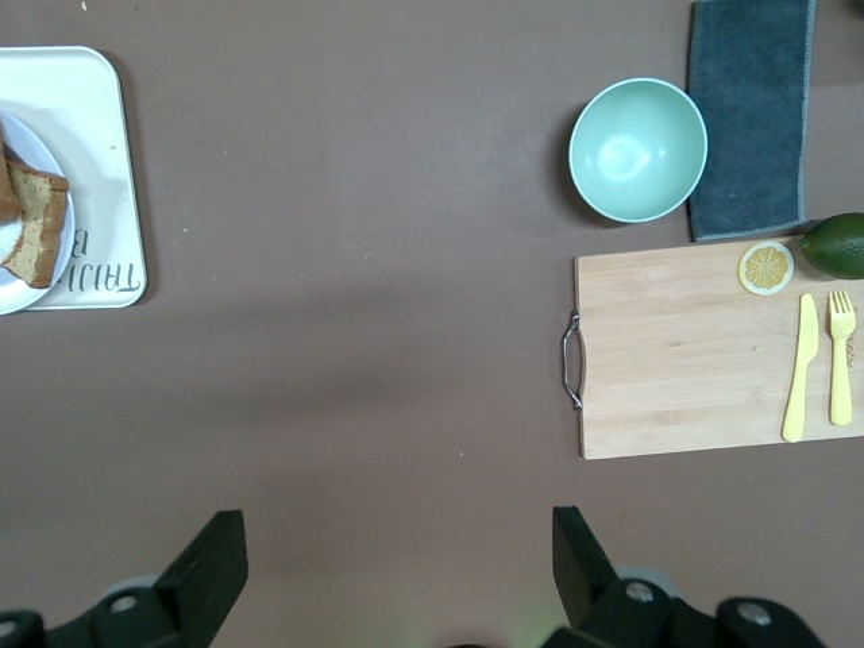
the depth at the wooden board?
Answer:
It's about 578 millimeters away.
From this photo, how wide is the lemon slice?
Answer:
About 59 millimeters, judging by the image.
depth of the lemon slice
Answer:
It's roughly 555 millimeters from the lens.
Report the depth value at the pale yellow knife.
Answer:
570 millimeters from the camera.
